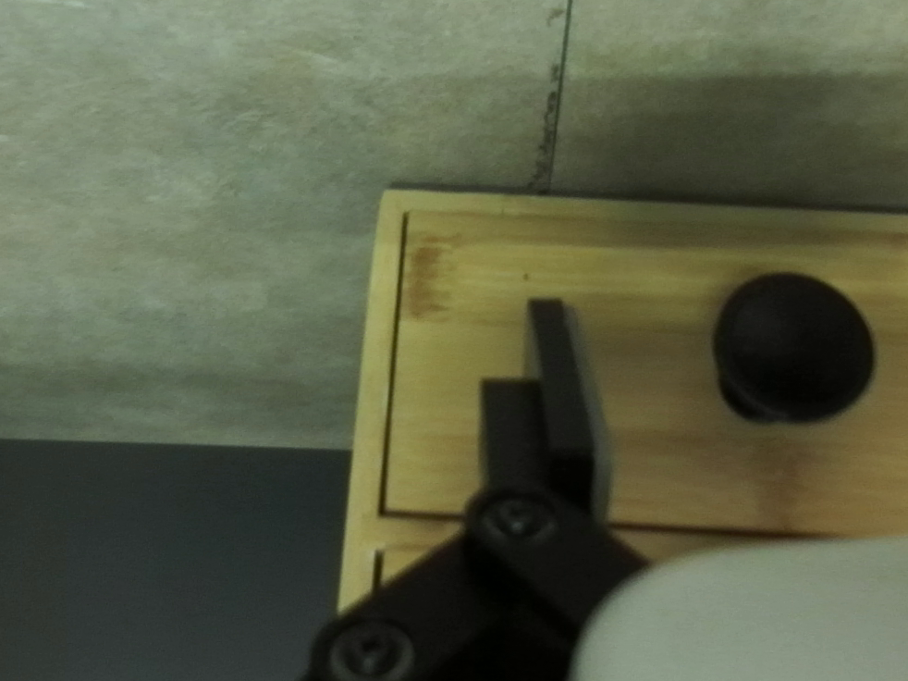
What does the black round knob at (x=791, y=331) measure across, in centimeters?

3.0 cm

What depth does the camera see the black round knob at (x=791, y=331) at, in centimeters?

19.6 cm

